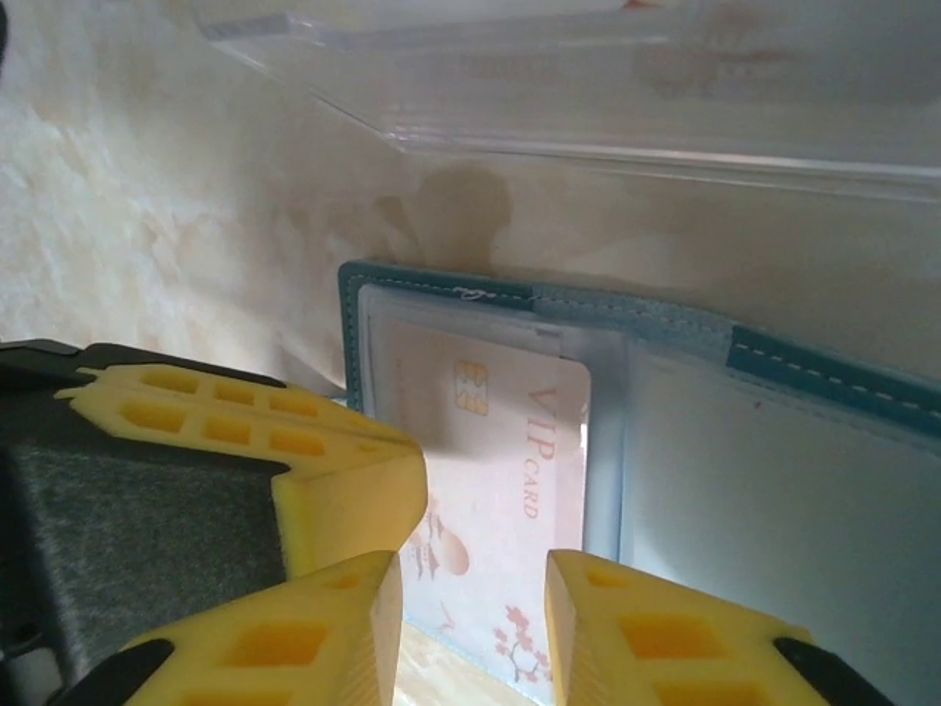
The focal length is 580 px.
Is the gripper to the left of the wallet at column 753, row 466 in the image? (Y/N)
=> Y
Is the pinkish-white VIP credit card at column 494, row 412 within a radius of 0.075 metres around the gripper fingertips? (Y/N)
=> Y
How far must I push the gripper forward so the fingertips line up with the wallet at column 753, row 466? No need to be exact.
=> approx. 1 centimetre
